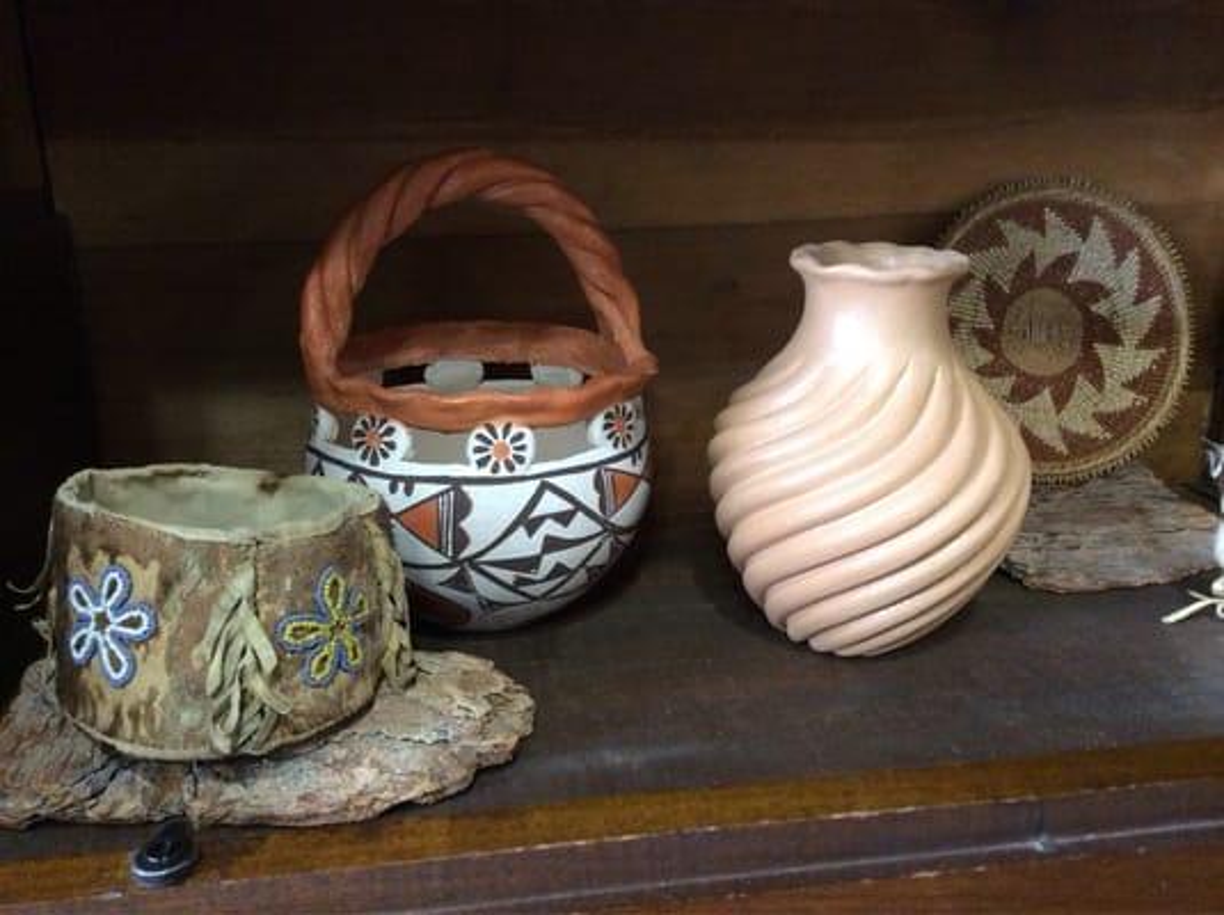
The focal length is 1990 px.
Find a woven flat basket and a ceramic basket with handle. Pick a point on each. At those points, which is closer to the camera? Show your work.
Woven flat basket: at (1074, 321), depth ≈ 103.7 cm
Ceramic basket with handle: at (479, 426), depth ≈ 83.5 cm
Comparison: 83.5 < 103.7
Answer: ceramic basket with handle
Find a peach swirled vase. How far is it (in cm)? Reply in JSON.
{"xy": [865, 458], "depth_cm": 84.2}
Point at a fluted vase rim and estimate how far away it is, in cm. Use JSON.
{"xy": [879, 261], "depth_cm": 88.9}
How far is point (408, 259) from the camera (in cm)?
98.6
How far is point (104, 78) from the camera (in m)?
0.930
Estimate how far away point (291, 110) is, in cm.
95.1
